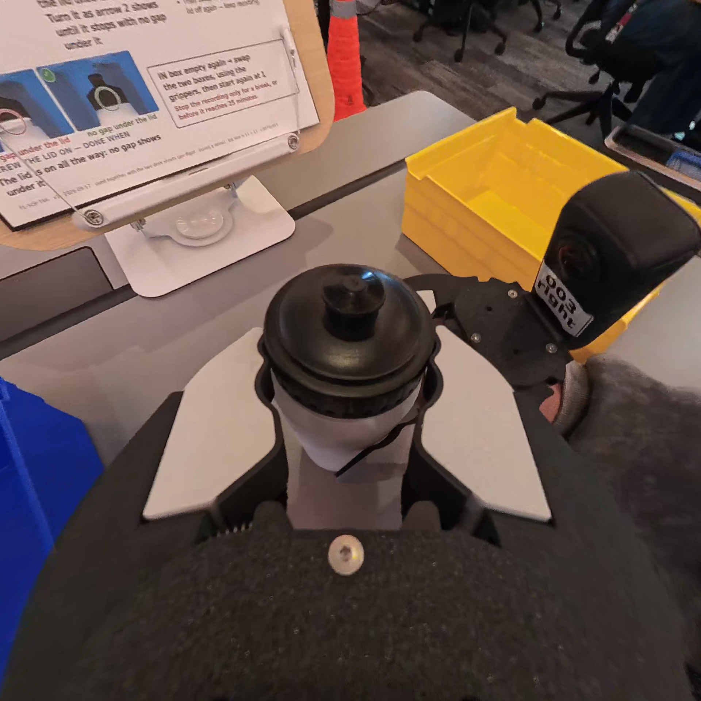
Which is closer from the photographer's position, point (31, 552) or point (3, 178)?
point (3, 178)

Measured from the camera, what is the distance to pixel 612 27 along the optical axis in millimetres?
1316

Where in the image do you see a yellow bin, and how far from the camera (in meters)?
[504, 201], 0.469 meters

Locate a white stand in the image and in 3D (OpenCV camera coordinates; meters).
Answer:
[197,242], at (-0.204, -0.143, 0.391)

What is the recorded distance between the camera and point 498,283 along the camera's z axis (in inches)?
7.45

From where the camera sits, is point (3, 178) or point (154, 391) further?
point (154, 391)

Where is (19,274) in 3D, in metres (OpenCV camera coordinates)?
(-0.411, -0.094, 0.366)

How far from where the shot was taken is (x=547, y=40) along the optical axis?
7.759 feet

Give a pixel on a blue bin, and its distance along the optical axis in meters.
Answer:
[38, 474], 0.188 meters

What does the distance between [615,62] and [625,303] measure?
7.013ft

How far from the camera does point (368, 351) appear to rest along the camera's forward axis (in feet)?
0.338

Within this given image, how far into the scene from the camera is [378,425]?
0.393 feet

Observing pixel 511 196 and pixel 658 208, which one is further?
pixel 511 196

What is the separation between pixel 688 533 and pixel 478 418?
31.3 cm

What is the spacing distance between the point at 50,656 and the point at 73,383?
365 millimetres

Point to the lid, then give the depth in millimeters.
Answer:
(349, 333), 104 millimeters

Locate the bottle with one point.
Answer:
(341, 436)

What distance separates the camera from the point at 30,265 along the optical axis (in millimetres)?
372

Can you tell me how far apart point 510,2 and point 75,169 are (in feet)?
13.823

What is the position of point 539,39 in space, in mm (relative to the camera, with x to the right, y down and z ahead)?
(1519, -2502, 2369)

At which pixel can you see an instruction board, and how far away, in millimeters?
(152, 95), 237 millimeters

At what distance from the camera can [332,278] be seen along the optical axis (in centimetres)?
10.7

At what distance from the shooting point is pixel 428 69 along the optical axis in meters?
2.074
